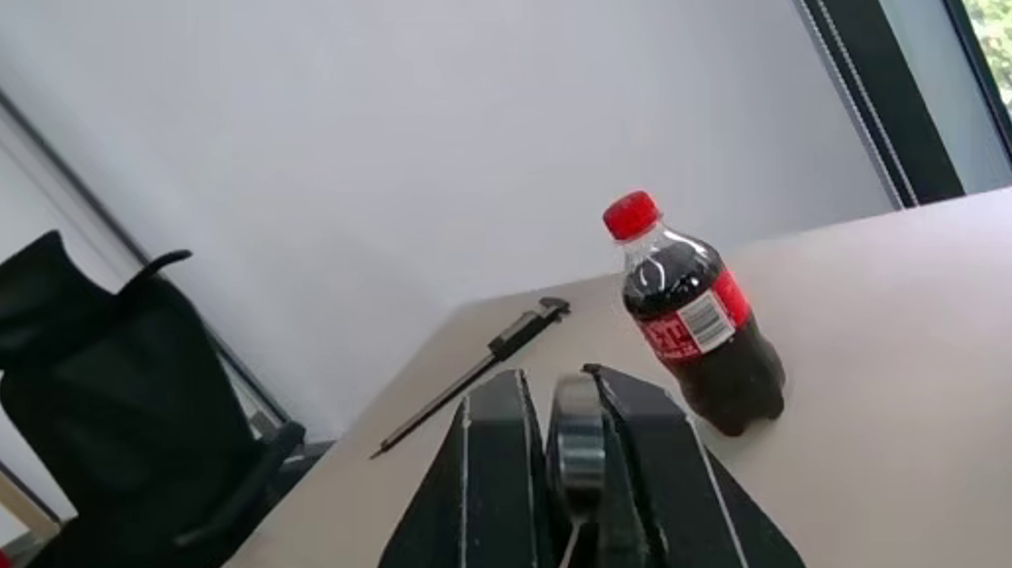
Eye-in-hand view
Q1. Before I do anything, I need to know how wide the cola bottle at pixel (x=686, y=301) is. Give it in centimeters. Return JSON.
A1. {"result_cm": 5.6}

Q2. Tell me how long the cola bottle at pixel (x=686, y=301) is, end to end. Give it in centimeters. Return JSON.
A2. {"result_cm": 14.5}

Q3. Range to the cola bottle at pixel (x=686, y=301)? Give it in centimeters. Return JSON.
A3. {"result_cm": 41.1}

